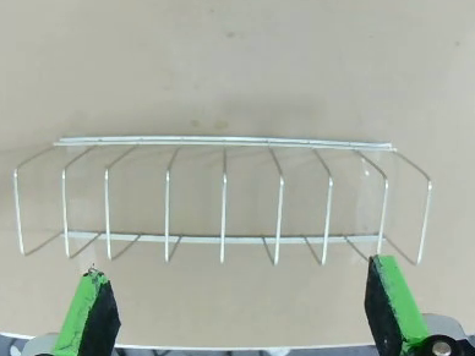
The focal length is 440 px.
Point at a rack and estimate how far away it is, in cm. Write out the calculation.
Position in the image: (315, 159)
Endpoints: (221, 262), (223, 137)
Apparent size = √((223 - 221)² + (262 - 137)²) = 125 px
True size ≈ 11.0 cm
Distance = focal length × true size / apparent size = 440 × 11.0 / 125 = 38.7 cm
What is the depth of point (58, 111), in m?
0.38
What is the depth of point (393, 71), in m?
0.38
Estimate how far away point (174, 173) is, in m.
0.39
